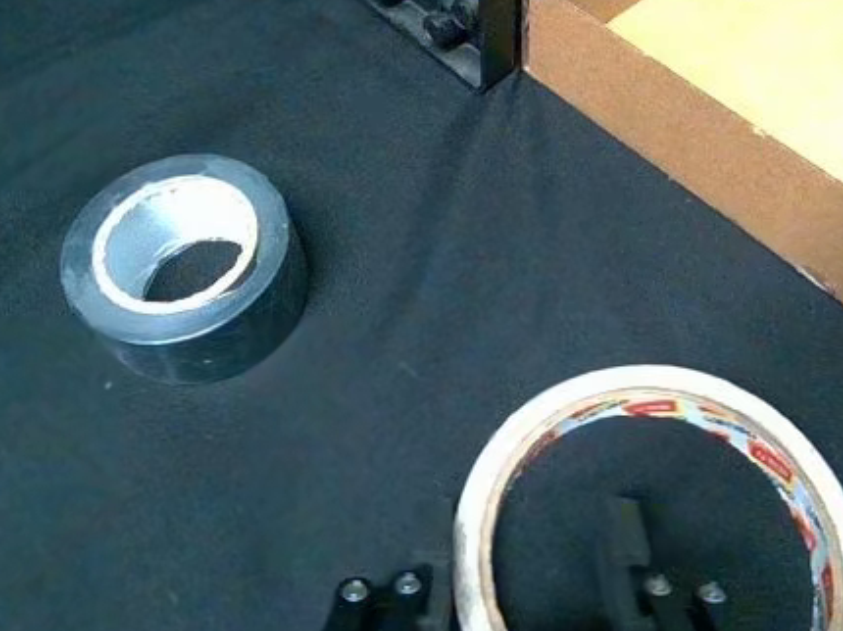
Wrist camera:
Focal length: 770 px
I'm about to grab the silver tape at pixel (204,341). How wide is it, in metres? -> 0.058
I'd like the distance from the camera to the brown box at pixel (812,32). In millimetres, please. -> 269
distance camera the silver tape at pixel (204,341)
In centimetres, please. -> 18.7
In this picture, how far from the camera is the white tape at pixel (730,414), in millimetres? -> 189
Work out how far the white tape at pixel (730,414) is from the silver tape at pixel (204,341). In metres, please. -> 0.129
